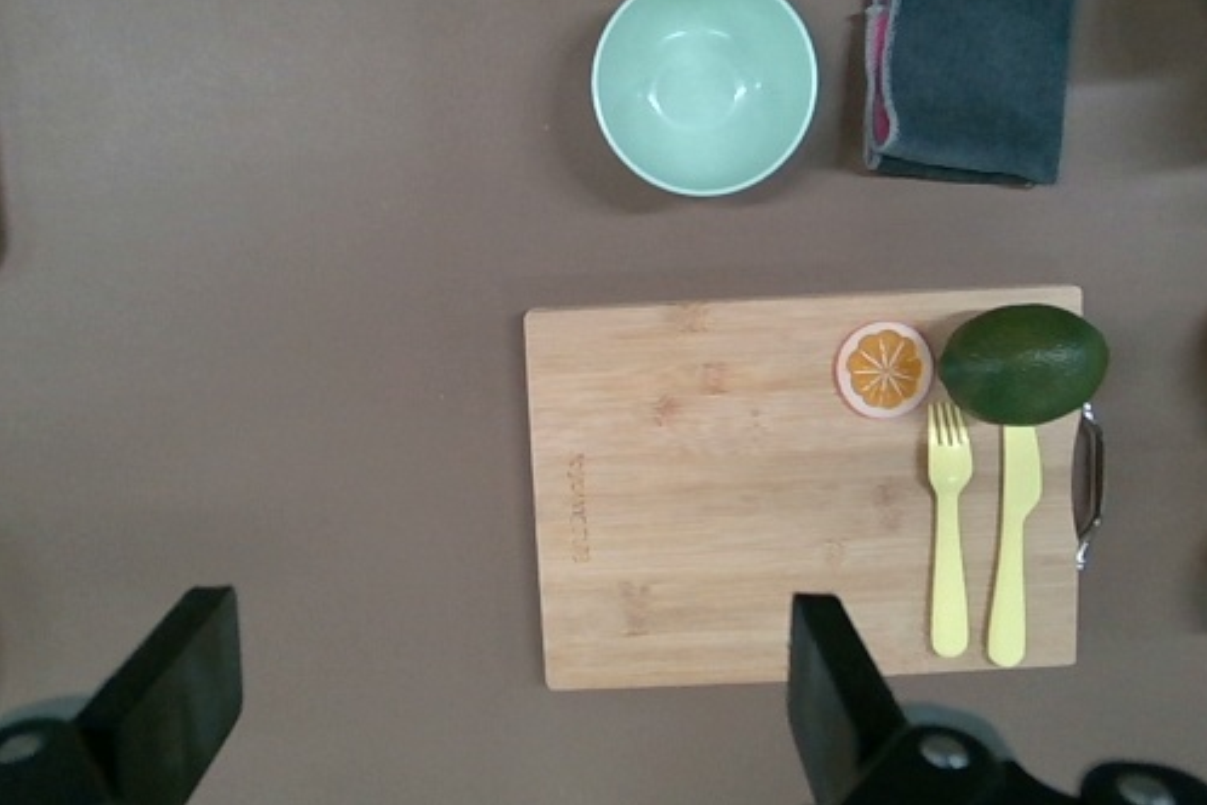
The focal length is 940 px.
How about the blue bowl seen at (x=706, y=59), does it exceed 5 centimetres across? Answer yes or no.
Yes

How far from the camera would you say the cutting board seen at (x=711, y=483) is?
About 56.5 centimetres

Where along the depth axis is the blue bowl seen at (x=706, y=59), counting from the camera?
About 53.5 centimetres

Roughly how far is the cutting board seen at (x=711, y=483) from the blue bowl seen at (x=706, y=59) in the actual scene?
About 25.0 centimetres

